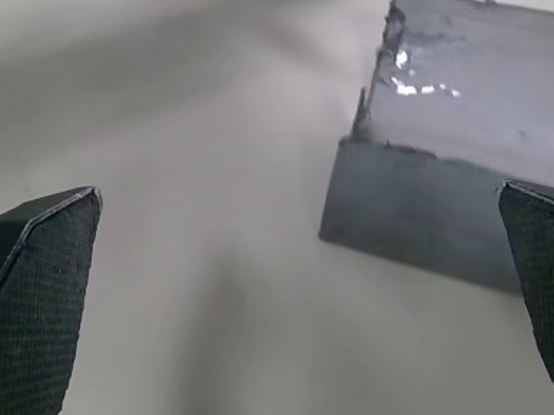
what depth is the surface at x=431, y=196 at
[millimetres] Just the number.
160
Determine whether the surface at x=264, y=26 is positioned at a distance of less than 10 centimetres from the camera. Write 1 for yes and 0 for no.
0
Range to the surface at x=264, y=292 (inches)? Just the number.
6.5
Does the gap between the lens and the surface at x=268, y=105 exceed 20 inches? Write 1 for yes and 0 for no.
0
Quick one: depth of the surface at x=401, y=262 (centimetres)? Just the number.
17.7
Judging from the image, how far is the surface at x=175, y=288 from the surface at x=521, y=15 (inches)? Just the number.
6.0
